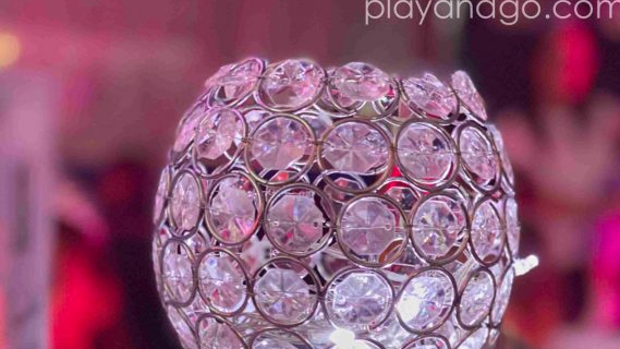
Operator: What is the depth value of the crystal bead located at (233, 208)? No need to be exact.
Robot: ~0.39 metres.
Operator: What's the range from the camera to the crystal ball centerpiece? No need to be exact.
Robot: ~0.39 metres.
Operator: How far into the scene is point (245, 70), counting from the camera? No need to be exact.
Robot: ~0.41 metres.
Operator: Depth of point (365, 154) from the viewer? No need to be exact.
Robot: ~0.39 metres.
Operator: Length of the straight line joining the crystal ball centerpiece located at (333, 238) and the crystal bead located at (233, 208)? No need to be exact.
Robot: ~0.03 metres.
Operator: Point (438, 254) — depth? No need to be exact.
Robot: ~0.39 metres.
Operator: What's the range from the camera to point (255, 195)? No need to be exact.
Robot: ~0.39 metres.
